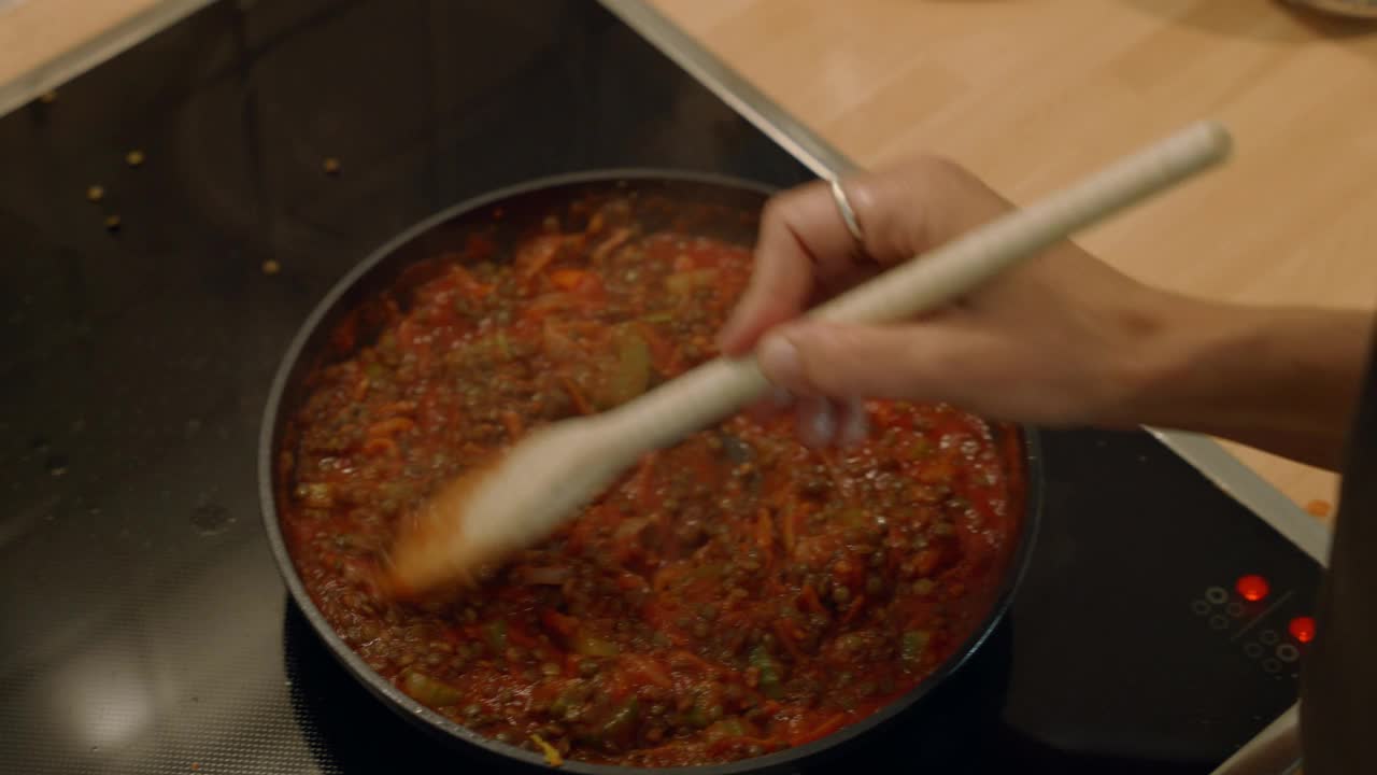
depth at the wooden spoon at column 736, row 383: 54.3 cm.
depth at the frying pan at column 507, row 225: 74.9 cm.
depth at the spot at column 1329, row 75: 81.4 cm.
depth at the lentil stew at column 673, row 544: 67.0 cm.
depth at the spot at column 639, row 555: 66.2 cm.
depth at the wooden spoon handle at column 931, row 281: 50.0 cm.
